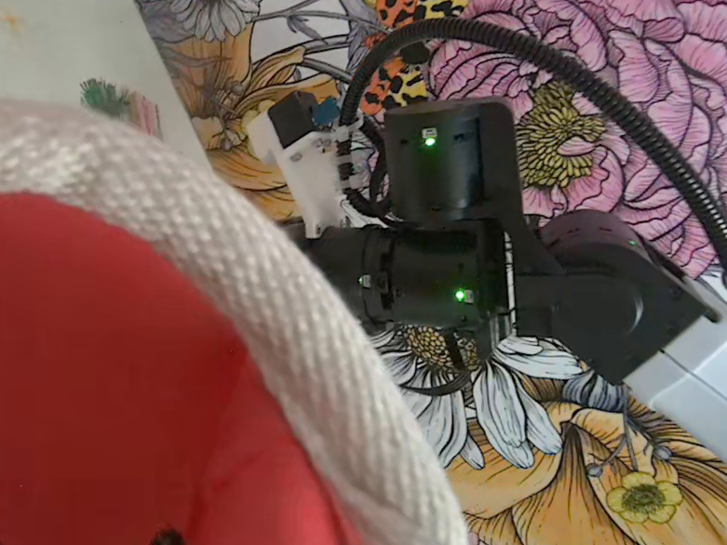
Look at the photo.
Input: How far back from the lens is pixel column 650, row 526 (centimetres)?
Output: 80.8 cm
Input: Is the camera closer to pixel column 299, row 73 than to pixel column 651, row 378?
Output: No
Input: Which has the lower depth value, pixel column 108, row 59 or pixel column 601, row 517?
Output: Pixel column 108, row 59
Input: pixel column 280, row 17 vs pixel column 675, row 534, which is further away
Output: Pixel column 675, row 534
Input: Straight-line distance, pixel column 675, row 534 to pixel column 651, row 378 (centimetres)?
Output: 50.0 cm
Input: need distance pixel column 299, row 73 to pixel column 650, row 526
Answer in centimetres.
Output: 59.9 cm
Input: Between pixel column 280, row 17 and pixel column 108, row 59, how far is it (centimetres)?
Output: 21.8 cm
